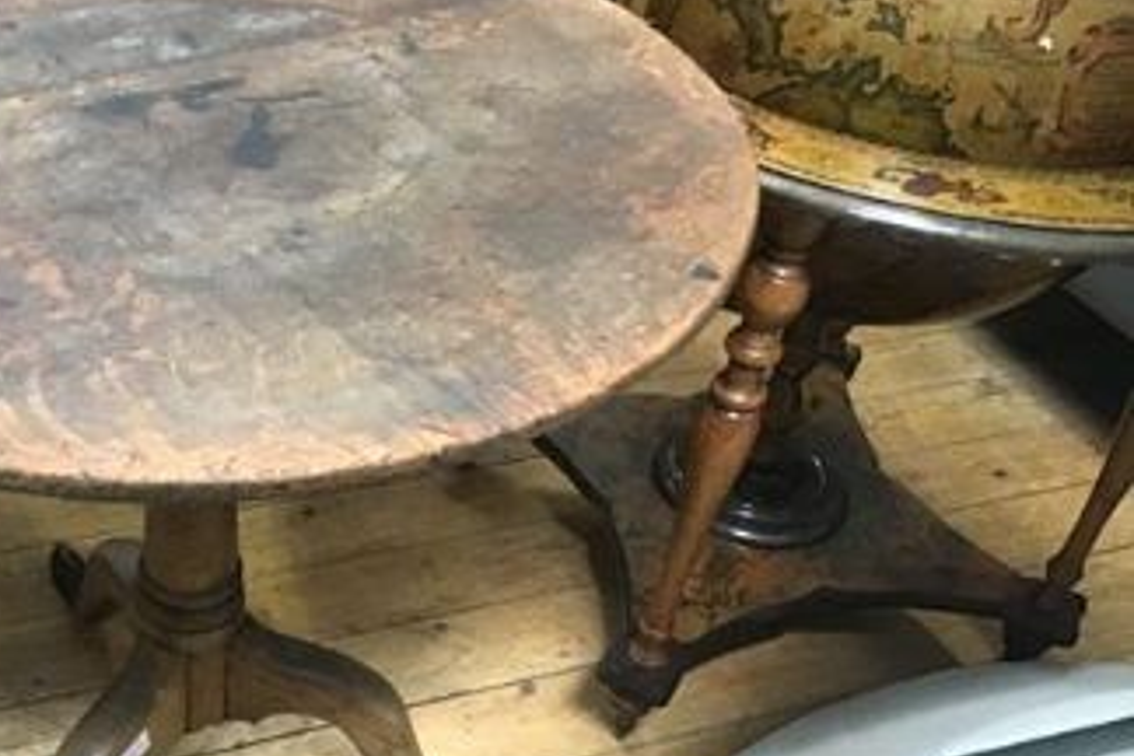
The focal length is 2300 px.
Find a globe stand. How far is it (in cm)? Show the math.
Pixel: (778, 572)
Endpoints: (540, 446), (1079, 600)
Size in the image = √((1079 − 540)² + (600 − 446)²) = 561 px
Physical size ≈ 51.1 cm
Depth = focal length × physical size ÷ size in the image = 2300 × 51.1 ÷ 561 = 209.5 cm
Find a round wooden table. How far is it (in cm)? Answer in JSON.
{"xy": [173, 264], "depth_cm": 143.8}
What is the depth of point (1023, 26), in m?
1.608
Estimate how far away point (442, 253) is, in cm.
145.5
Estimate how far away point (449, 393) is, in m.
1.361
